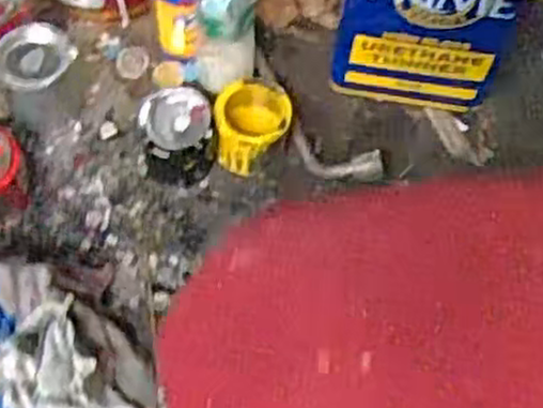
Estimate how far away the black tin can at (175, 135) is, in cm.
81.2
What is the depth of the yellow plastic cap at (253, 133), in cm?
82.5
